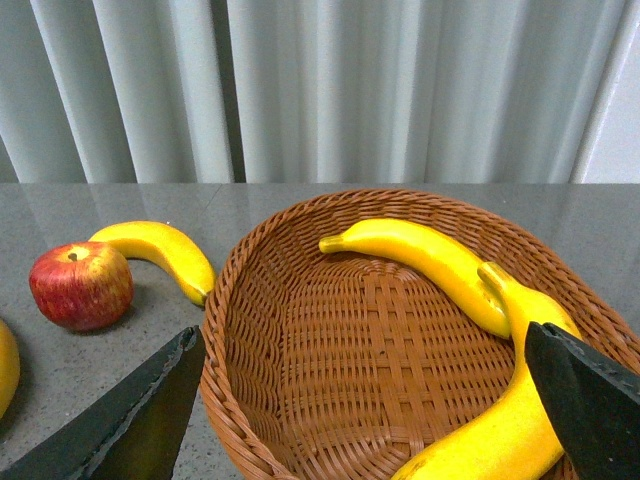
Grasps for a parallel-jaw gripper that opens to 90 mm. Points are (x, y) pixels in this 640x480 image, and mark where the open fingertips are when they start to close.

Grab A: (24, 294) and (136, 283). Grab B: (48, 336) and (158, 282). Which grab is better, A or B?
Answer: A

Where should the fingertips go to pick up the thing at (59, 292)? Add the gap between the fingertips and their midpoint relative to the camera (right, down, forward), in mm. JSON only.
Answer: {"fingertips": [[27, 293], [136, 280]], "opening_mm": 84, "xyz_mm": [-198, 35, 331]}

